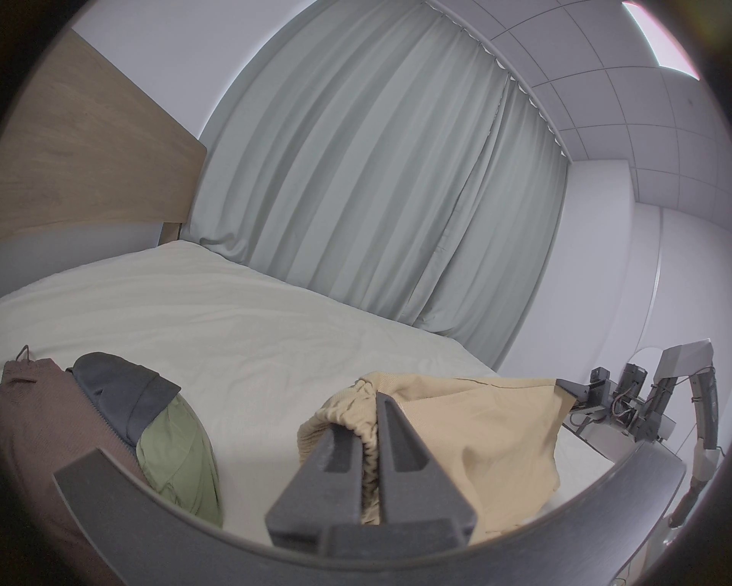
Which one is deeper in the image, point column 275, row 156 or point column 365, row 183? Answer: point column 365, row 183
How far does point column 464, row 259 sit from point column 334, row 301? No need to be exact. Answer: approx. 3 feet
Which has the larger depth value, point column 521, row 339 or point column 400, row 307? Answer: point column 521, row 339
